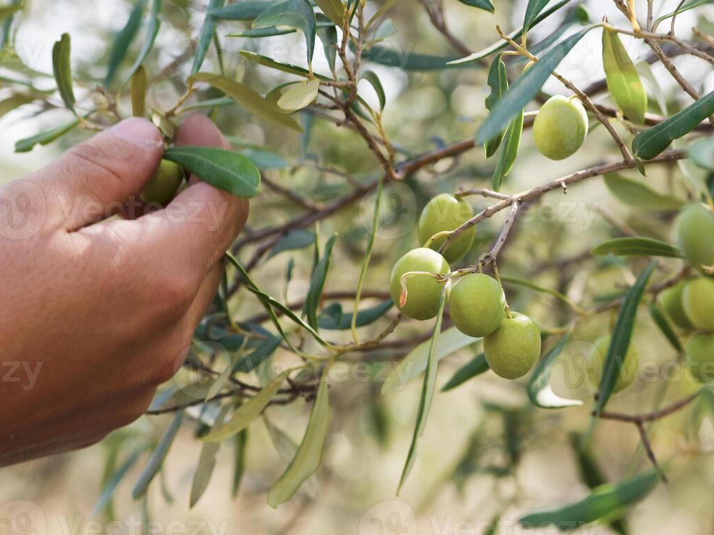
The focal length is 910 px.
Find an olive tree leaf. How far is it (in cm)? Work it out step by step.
Position in the image: (426, 391)
Edge pixels: (399, 490), (445, 287)
Size in pixels = √((445 − 399)² + (490 − 287)²) = 208 px
Physical size ≈ 6.2 cm
Depth = focal length × physical size ÷ size in pixels = 910 × 6.2 ÷ 208 = 27.1 cm
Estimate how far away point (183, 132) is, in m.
0.360
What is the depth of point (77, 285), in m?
0.298
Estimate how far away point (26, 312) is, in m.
0.293
